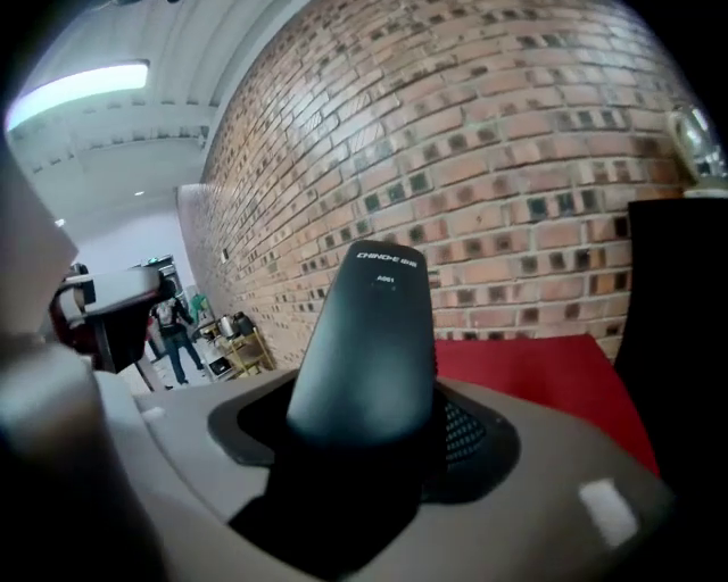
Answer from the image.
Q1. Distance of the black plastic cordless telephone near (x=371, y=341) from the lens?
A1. 3.7 in

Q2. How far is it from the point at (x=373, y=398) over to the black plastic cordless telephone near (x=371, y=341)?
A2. 1.2 in

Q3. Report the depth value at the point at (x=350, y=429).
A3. 2.8 in

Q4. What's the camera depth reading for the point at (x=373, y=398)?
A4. 3.1 in

